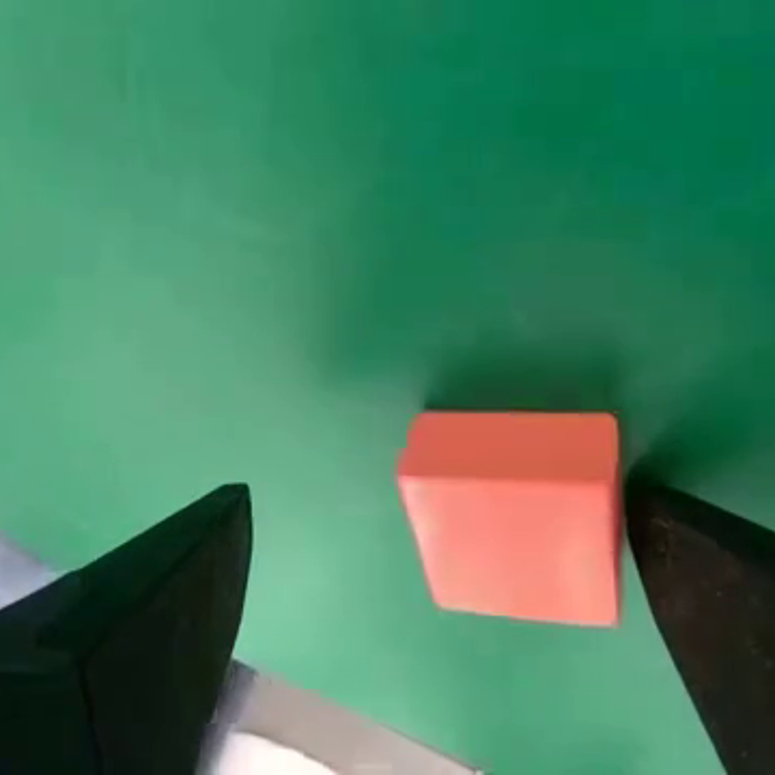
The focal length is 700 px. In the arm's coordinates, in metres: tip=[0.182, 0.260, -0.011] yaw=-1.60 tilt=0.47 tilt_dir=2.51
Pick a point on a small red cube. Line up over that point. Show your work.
Small red cube: pixel (513, 517)
Spot straight below the gripper: (443, 507)
Gap right in the picture ≈ 0.010 m
Gap up in the picture ≈ 0.006 m
Picture right, in the arm's axes = (cos(yaw), sin(yaw)) = (cos(-1.60), sin(-1.60)) = (-0.029, -1.000)
Picture up, in the arm's axes = (-sin(yaw), cos(yaw)) = (1.000, -0.029)
Move = gap right × picture right + gap up × picture up = 0.010 × (-0.029, -1.000) + 0.006 × (1.000, -0.029) = (0.006, -0.010) m
Goal = tip + move = (0.182, 0.260) + (0.006, -0.010) = (0.188, 0.250) m
Distance to move = √(0.006² + (-0.010)²) = 0.012 m
Lined up before moving (within 0.02 m)? 0.012 < 0.02, so yes
